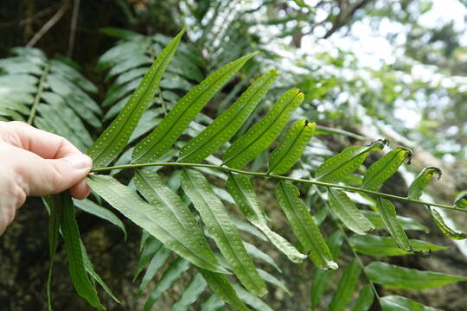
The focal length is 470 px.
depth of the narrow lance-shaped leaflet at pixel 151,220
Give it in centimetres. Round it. 23 centimetres
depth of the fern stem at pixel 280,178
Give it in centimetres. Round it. 26 centimetres
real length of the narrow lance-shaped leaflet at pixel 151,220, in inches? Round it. 3 inches
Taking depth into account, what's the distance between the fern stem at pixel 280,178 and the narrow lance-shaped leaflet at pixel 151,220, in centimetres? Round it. 8 centimetres
